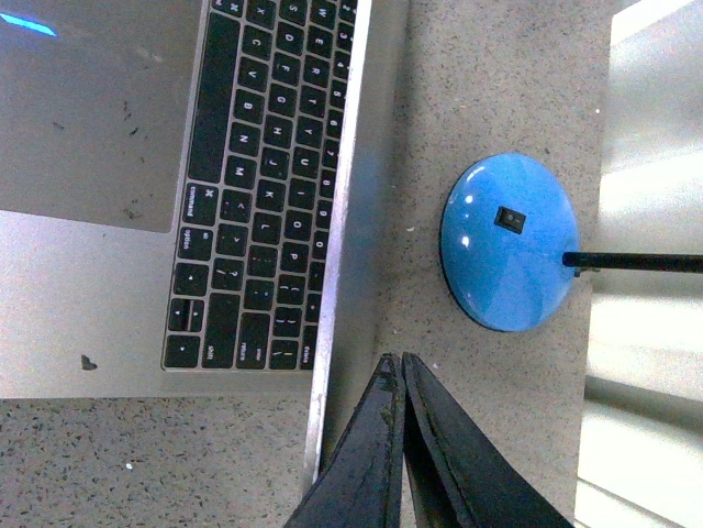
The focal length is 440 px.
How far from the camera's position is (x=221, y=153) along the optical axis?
0.788 ft

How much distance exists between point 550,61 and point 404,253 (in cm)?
23.4

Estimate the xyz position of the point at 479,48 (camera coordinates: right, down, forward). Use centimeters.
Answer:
(10.0, -17.3, 34.1)

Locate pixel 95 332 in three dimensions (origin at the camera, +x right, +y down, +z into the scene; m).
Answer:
(-0.125, 0.031, 0.211)

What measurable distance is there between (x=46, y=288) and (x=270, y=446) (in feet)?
0.48

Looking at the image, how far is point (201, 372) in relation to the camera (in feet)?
0.77

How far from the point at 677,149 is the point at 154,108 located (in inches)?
16.13

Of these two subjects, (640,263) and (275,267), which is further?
(640,263)

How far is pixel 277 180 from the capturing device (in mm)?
255

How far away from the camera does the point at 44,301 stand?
20.1cm

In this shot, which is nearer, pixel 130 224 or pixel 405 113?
pixel 130 224

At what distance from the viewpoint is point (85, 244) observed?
20.9 cm

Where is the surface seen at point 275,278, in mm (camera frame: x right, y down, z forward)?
(-45, 6, 255)

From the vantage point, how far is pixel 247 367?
0.24 metres

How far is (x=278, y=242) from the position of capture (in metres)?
0.26

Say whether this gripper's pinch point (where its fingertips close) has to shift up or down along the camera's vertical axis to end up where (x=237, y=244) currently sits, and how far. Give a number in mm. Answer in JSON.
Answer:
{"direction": "up", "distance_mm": 36}

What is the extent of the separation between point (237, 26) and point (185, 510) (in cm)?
26.9

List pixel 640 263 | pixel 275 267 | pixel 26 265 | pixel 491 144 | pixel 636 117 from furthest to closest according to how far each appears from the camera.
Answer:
pixel 636 117 > pixel 491 144 > pixel 640 263 > pixel 275 267 > pixel 26 265

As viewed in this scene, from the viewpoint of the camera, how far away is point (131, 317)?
0.22 meters

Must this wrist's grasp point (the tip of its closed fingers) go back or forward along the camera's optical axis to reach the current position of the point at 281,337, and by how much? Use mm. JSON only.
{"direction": "forward", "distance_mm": 155}

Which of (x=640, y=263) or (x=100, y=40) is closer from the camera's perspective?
(x=100, y=40)

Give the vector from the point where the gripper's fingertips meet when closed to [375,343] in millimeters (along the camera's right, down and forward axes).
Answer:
(7, 27, 190)

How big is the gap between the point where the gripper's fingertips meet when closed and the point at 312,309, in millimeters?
166

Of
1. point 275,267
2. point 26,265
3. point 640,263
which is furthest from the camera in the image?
point 640,263

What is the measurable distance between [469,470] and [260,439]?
0.703 ft

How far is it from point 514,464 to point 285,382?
0.22 m

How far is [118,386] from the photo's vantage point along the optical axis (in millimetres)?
216
